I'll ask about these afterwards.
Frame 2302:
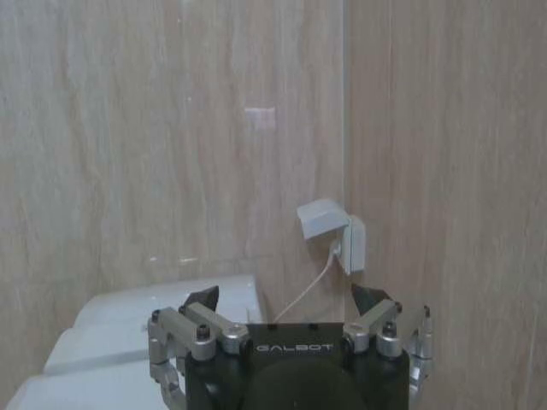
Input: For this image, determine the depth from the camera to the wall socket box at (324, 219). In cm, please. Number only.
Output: 66.0
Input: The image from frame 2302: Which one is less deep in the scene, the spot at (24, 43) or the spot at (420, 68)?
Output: spot at (420, 68)
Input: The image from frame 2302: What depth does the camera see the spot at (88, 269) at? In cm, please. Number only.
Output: 75.7
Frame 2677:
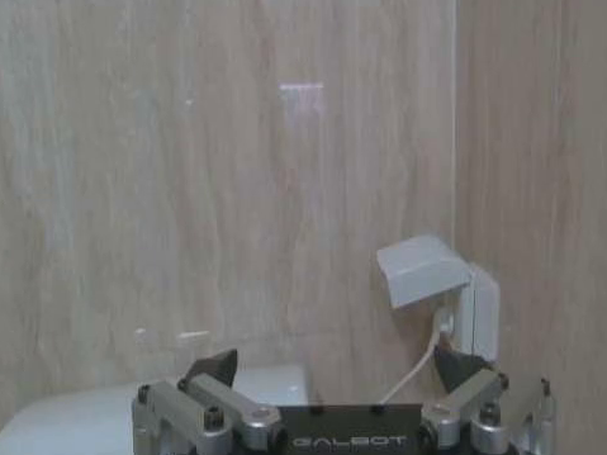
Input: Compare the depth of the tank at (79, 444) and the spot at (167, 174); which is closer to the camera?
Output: tank at (79, 444)
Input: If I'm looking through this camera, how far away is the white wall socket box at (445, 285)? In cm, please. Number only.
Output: 54.6
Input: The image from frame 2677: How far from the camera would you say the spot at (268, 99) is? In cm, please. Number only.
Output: 63.8
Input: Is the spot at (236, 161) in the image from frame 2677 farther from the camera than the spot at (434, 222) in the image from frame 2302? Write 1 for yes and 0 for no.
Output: 1
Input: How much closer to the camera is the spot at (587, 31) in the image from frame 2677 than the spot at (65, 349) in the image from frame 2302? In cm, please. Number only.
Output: 13.9
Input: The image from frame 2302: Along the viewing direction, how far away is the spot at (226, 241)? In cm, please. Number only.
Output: 78.7
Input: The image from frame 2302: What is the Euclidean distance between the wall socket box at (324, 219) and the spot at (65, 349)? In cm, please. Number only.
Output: 56.7
